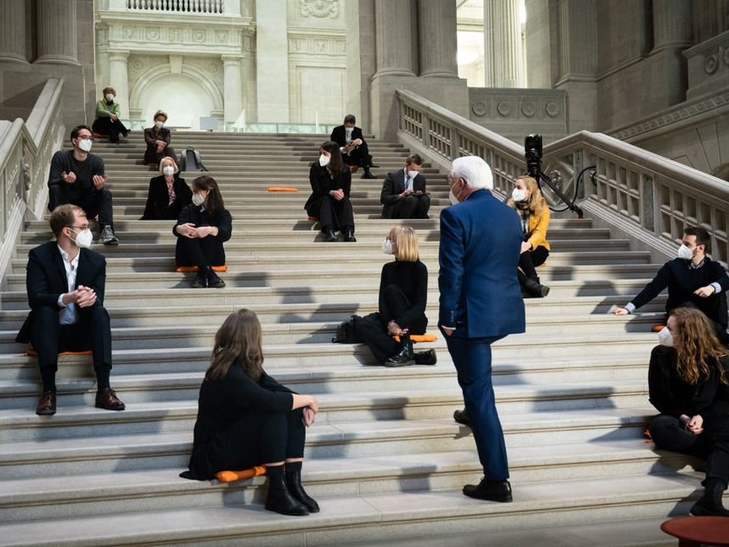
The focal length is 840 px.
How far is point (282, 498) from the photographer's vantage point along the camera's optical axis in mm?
4575

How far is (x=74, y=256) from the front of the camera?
6030 millimetres

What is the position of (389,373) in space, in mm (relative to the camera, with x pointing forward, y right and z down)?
(6310, 191, 756)

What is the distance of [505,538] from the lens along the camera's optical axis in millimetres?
4528

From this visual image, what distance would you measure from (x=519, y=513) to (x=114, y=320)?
3.89 m

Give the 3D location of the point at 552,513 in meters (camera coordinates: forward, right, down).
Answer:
(4.80, 1.08, 1.38)

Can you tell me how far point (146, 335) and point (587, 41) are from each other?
13.7 metres

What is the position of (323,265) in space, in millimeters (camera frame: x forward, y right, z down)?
(8615, -425, -78)

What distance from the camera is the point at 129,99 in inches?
1091

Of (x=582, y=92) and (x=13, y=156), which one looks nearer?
(x=13, y=156)

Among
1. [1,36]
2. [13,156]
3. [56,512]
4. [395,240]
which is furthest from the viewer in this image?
[1,36]

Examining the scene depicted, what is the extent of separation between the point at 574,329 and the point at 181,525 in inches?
169

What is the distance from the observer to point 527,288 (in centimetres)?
794

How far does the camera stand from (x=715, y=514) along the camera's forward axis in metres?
4.70

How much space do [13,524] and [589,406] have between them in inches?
155

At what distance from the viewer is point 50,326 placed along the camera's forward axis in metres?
5.56

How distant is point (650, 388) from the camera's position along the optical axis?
5554mm

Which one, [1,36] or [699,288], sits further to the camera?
[1,36]

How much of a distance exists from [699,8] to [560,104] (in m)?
3.33

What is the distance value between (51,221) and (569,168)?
7.12m

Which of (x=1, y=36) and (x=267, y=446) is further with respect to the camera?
(x=1, y=36)

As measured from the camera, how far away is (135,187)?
443 inches

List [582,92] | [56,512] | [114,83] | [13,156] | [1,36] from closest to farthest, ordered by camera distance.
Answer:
[56,512], [13,156], [1,36], [582,92], [114,83]
